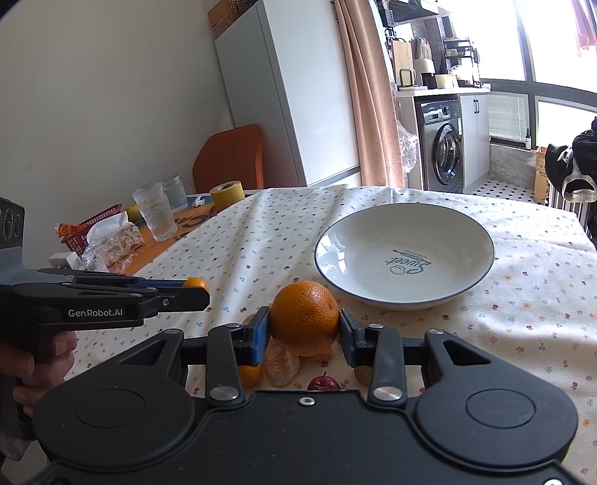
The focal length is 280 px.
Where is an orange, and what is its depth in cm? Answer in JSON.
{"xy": [303, 313], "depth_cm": 12.0}
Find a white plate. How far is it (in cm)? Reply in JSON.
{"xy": [394, 256], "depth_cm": 33.3}
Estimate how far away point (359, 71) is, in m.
1.06
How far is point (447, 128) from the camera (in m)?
1.60
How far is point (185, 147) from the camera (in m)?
1.28
